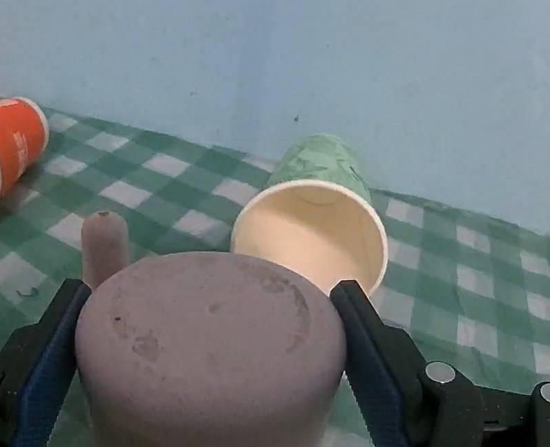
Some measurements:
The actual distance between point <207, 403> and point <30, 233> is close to 9.3 inches.
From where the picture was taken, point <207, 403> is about 2.9 inches away.
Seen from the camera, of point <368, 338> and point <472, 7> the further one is point <472, 7>.
